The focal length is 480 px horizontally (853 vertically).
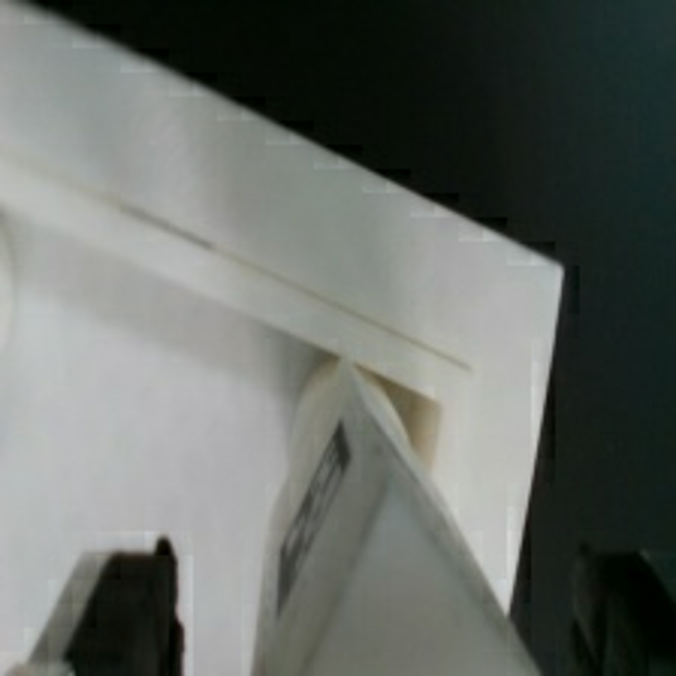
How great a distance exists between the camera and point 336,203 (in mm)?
118

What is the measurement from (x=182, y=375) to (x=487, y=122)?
10.3 cm

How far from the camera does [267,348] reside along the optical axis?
14.6cm

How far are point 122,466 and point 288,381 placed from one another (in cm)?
5.1

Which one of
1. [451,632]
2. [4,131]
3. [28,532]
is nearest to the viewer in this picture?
[451,632]

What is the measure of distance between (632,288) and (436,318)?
78 millimetres

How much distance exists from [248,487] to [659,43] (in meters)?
0.152

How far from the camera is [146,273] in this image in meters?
0.141

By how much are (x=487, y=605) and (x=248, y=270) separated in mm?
76

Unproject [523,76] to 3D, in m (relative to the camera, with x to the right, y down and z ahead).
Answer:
(0.056, -0.045, 0.149)

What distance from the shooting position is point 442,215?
4.75 inches

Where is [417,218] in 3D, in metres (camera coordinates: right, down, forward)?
(0.019, -0.016, 0.120)

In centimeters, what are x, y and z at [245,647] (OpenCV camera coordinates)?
(-3.0, 5.6, 15.0)

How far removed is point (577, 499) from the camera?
0.158 meters

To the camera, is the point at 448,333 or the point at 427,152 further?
the point at 427,152

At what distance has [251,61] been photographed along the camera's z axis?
0.141 meters

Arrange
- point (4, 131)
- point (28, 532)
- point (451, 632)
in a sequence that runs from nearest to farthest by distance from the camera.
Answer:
point (451, 632)
point (4, 131)
point (28, 532)

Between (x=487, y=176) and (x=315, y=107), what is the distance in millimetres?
55

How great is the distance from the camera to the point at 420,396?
0.407 ft

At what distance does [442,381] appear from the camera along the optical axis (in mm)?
123

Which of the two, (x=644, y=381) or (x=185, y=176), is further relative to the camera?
(x=644, y=381)

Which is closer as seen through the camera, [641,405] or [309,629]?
[309,629]

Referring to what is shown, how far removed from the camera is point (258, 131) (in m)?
0.116
